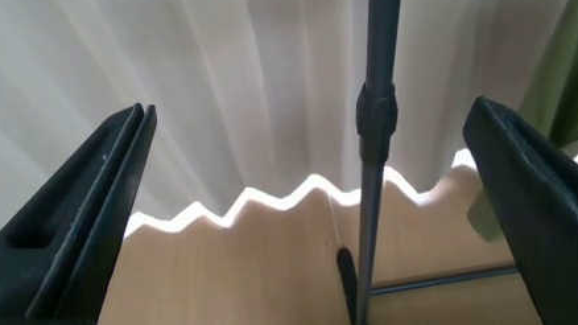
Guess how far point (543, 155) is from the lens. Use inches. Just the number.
4.5
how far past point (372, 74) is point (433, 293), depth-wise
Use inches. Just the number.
26.1
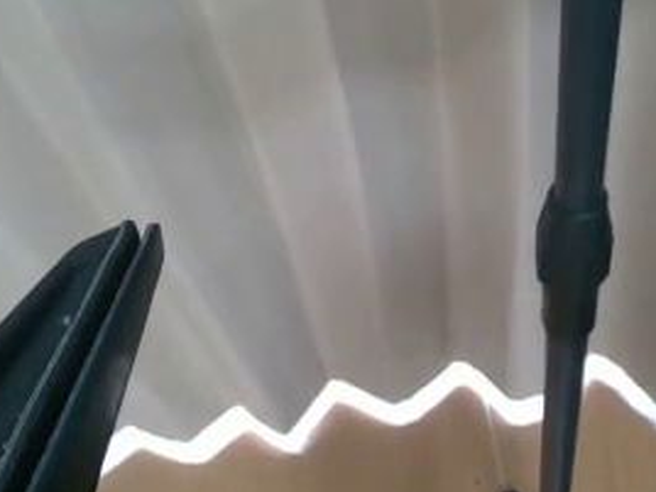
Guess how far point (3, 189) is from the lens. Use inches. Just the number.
31.8
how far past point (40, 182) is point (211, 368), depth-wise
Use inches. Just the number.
9.5
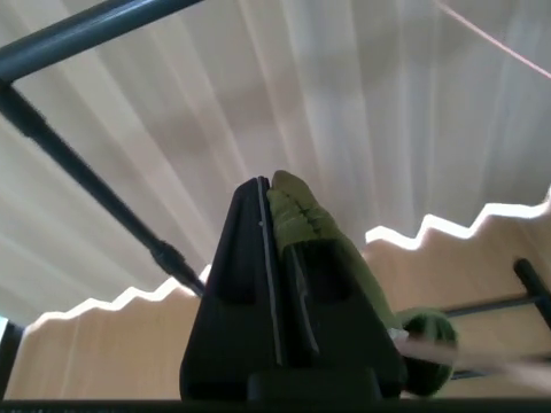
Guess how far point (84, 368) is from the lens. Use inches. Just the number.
48.6
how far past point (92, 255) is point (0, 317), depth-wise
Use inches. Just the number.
10.5
